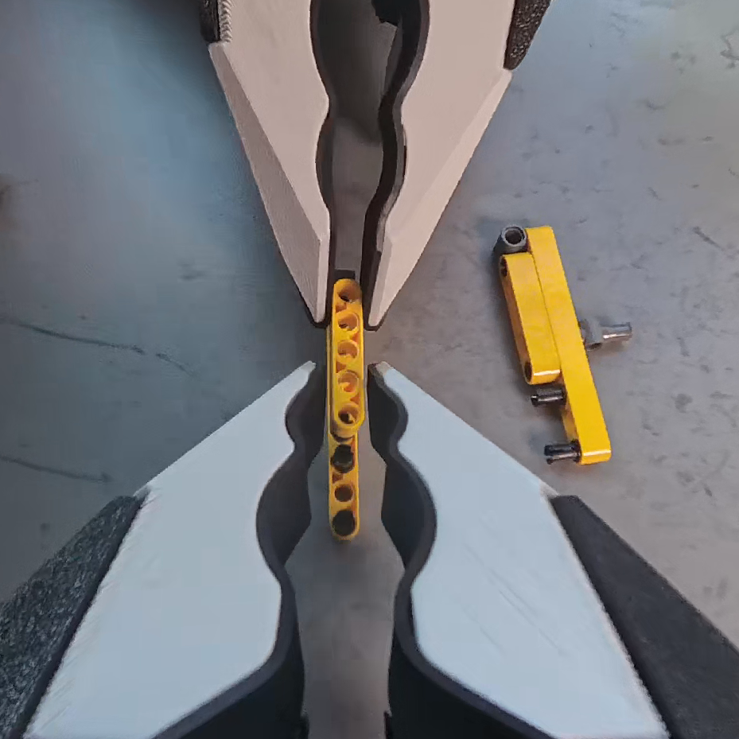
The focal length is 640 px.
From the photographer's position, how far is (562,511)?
0.301 ft

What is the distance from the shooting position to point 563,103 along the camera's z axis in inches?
8.69

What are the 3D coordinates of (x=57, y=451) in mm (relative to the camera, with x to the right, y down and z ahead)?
(-82, 23, 166)

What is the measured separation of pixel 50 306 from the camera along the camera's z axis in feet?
0.595

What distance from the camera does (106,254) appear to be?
189 millimetres

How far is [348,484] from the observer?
0.504ft

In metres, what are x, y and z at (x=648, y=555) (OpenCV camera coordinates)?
(0.074, 0.051, 0.167)

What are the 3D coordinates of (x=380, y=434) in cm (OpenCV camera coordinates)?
(0.2, 1.4, 12.9)

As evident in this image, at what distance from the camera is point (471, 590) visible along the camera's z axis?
78 millimetres

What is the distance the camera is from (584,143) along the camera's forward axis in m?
0.215

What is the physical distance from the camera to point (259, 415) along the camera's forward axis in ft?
0.372

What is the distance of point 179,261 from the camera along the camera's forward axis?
0.622ft
